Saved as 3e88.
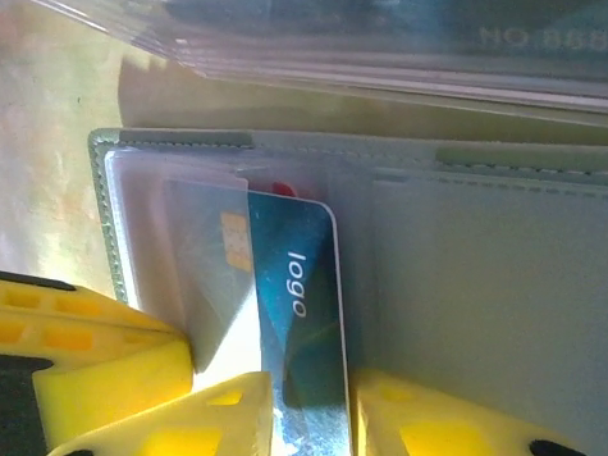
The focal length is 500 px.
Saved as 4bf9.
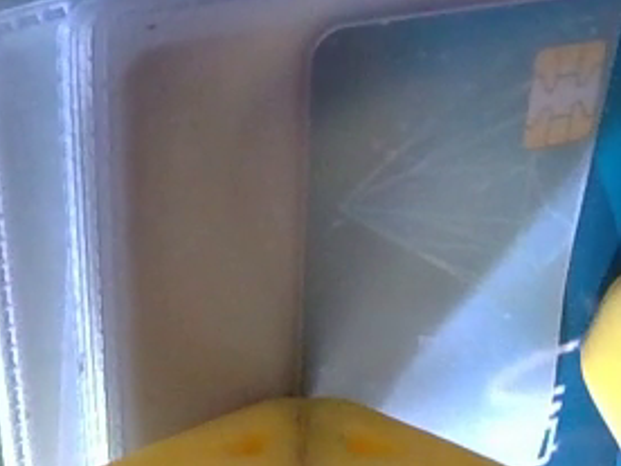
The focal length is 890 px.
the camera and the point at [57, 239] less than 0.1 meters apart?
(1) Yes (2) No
1
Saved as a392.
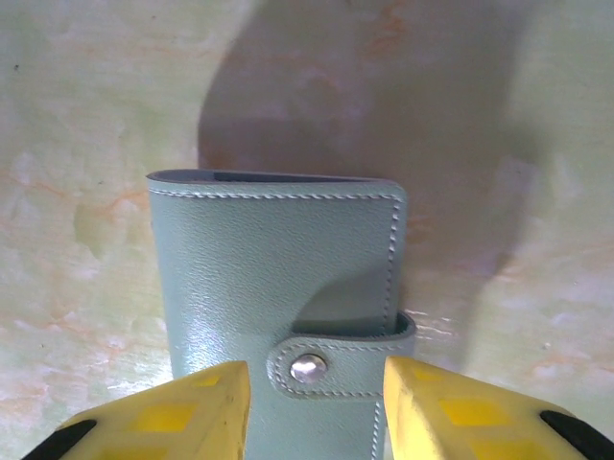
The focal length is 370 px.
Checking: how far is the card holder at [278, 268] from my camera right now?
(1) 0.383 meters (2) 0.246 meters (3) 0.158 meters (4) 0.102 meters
4
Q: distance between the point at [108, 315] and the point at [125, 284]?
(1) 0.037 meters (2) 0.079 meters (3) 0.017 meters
3
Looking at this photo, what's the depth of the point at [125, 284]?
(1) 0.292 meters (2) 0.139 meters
2
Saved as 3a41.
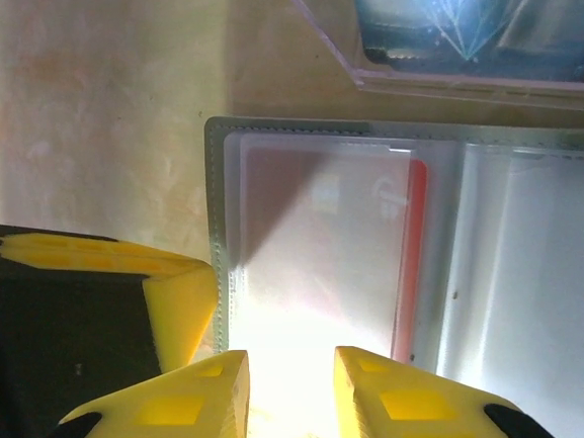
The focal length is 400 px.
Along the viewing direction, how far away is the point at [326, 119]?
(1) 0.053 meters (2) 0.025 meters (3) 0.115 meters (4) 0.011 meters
3
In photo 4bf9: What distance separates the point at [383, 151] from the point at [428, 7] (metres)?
0.014 meters
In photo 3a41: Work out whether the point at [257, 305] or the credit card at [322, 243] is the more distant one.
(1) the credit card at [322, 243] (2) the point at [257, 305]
2
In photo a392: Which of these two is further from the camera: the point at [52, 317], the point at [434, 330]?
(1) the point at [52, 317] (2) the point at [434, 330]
1
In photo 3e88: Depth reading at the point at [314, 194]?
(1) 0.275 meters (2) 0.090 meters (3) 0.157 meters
2
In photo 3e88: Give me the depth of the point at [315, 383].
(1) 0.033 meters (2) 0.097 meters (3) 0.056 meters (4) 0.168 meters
2
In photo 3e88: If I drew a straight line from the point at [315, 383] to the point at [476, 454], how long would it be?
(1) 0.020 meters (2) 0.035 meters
2
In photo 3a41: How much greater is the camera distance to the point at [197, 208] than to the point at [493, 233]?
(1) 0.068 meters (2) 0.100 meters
1
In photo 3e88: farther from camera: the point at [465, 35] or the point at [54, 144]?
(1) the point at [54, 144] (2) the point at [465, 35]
1
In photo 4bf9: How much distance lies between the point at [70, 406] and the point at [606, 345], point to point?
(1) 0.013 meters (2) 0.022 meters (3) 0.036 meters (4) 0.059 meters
4
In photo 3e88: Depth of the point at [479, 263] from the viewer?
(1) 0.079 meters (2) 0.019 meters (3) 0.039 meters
1
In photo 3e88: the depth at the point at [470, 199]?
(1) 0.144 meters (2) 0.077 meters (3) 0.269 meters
2
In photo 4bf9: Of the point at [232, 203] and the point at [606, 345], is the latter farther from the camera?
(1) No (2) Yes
2
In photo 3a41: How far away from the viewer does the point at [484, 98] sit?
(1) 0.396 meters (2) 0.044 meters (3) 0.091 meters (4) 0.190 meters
3
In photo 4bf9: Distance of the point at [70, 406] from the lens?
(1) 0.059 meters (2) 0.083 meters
2
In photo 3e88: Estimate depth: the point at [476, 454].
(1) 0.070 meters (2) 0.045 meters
1
